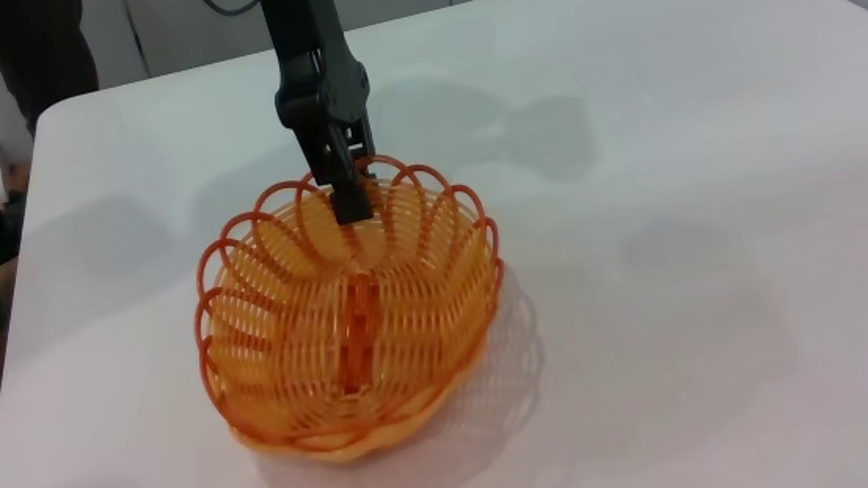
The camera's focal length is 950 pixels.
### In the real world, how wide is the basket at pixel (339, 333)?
~0.149 meters

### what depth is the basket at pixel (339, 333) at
~0.436 meters

